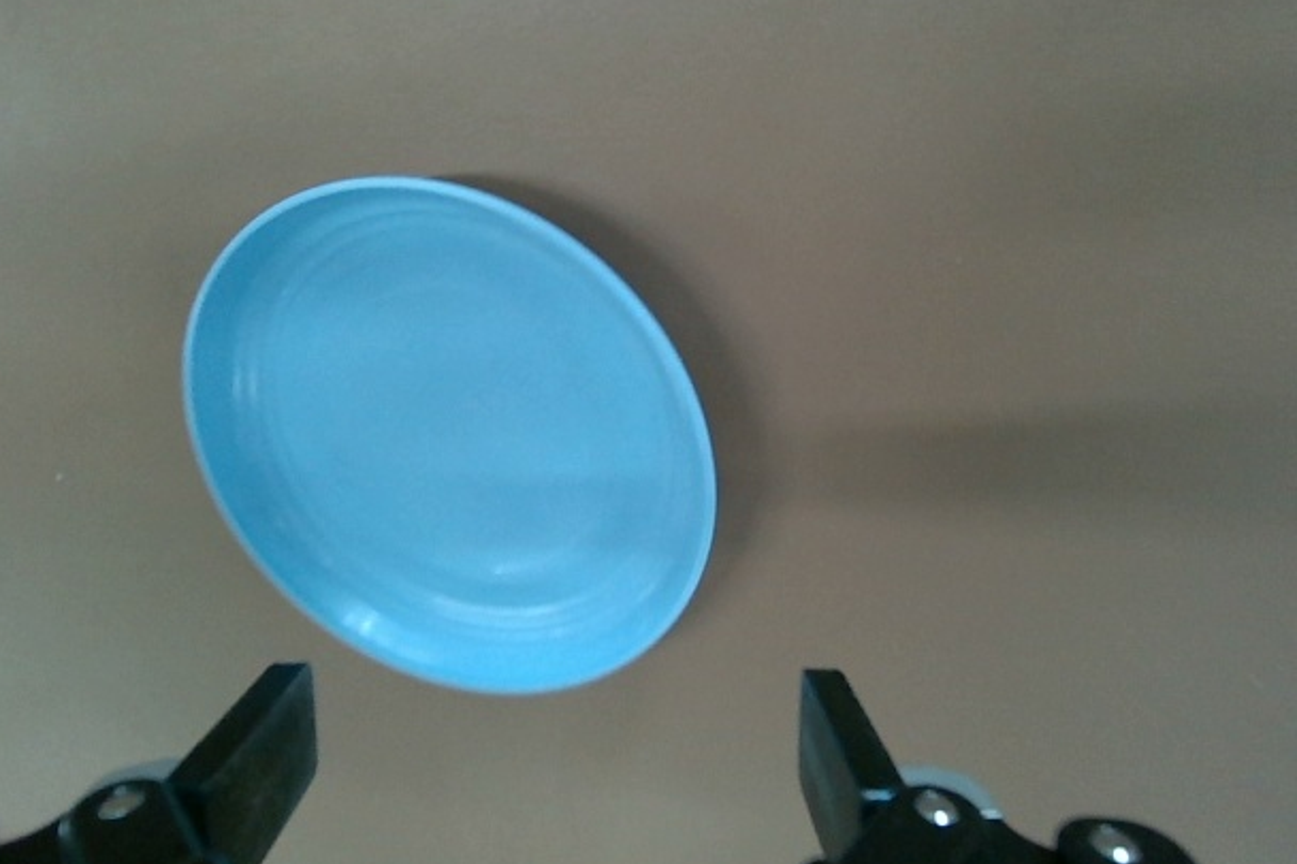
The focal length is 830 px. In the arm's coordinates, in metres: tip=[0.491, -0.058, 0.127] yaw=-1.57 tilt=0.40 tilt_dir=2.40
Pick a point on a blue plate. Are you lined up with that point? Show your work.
Blue plate: at (451, 438)
Going straight down, the gripper lands at: (682, 431)
Offset right in the image ≈ -0.088 m
Offset up in the image ≈ -0.017 m
Image right, in the arm's axes = (cos(yaw), sin(yaw)) = (cos(-1.57), sin(-1.57)) = (0.001, -1.000)
Image up, in the arm's axes = (-sin(yaw), cos(yaw)) = (1.000, 0.001)
Move = offset right × image right + offset up × image up = -0.088 × (0.001, -1.000) + (-0.017) × (1.000, 0.001) = (-0.017, 0.088) m
Target = tip + move = (0.491, -0.058) + (-0.017, 0.088) = (0.474, 0.030) m
Length of the move = √((-0.017)² + 0.088²) = 0.090 m
Lined up (within 0.02 m)? 0.090 ≥ 0.02, so no
